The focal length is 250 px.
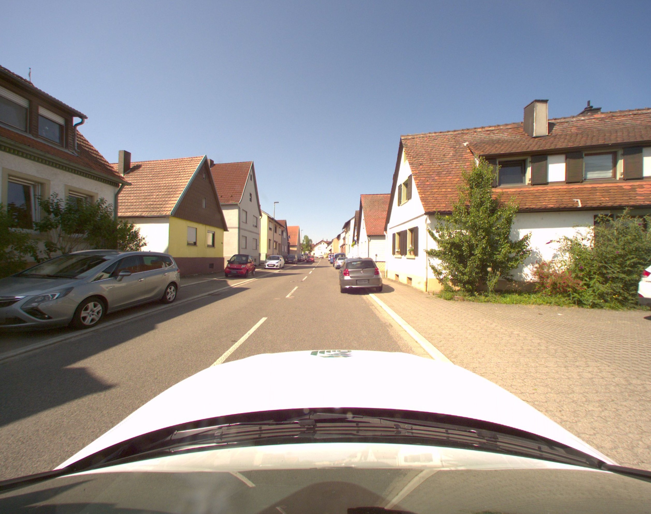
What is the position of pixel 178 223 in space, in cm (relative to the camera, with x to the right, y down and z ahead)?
(-894, -203, 1532)

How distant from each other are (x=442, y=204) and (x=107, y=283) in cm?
1071

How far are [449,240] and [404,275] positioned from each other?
14.8 feet

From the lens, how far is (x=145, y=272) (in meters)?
6.83

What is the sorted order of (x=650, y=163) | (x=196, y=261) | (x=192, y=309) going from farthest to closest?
(x=196, y=261)
(x=650, y=163)
(x=192, y=309)

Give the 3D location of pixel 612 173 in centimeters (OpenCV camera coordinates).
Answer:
(1049, -302, 906)

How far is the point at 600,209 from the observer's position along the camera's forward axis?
833 cm

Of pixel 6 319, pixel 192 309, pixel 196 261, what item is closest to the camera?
pixel 6 319

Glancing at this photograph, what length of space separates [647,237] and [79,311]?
14210 millimetres

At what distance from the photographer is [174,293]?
8.32 meters

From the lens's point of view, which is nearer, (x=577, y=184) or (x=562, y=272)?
(x=562, y=272)

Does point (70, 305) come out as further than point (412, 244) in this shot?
No

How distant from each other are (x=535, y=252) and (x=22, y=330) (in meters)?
13.8

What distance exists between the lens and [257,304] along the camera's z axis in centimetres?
800

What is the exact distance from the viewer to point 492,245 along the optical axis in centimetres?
917

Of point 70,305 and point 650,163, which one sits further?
point 650,163

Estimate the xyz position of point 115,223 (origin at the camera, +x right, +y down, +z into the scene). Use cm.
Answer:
(-823, -128, 990)

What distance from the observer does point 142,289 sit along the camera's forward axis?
6.81m

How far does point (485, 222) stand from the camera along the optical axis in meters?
8.24

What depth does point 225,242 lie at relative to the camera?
25342mm

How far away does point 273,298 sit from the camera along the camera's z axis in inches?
361

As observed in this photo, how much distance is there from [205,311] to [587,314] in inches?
395

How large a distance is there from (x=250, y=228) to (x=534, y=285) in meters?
26.3
